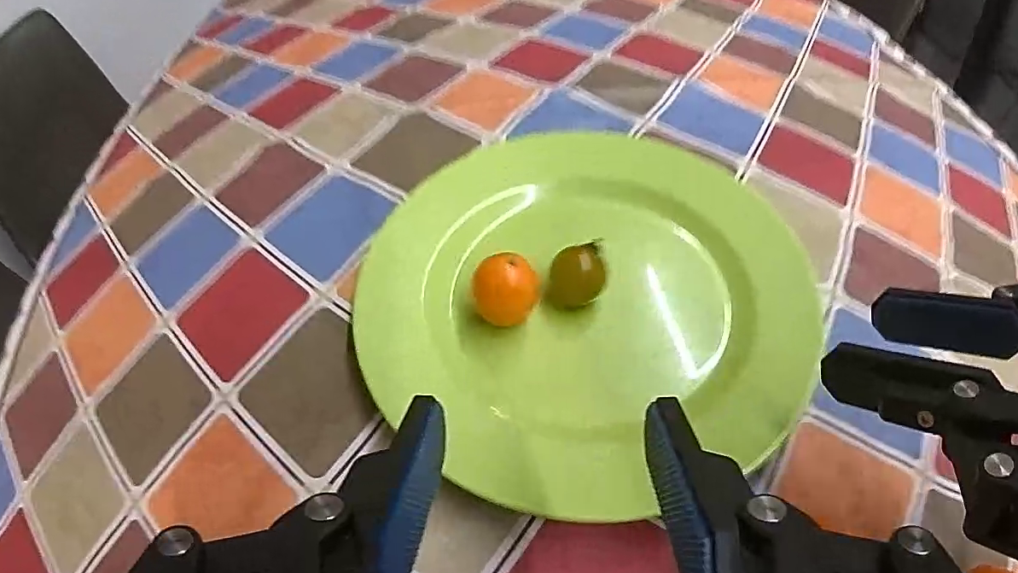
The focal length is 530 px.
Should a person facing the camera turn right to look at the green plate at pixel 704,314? no
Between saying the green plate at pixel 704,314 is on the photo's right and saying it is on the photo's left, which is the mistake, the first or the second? the second
